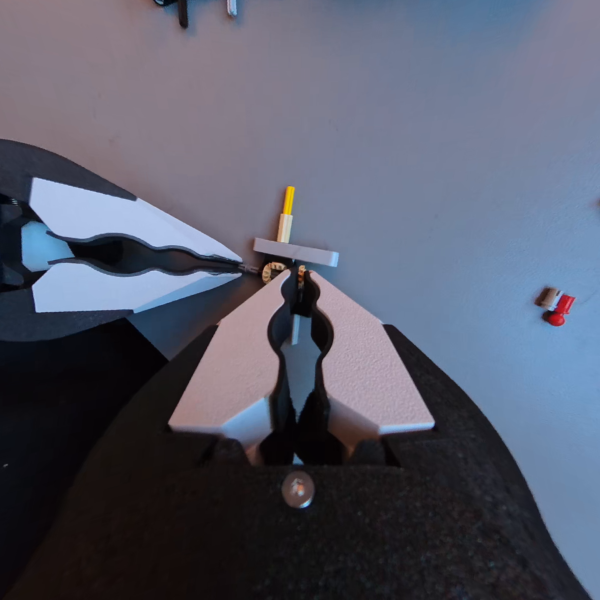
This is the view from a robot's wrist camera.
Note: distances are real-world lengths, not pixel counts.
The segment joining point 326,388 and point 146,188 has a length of 0.199 metres.
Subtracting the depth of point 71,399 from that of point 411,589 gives -0.151 metres.
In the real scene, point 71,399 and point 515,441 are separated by 0.278 metres, point to point.
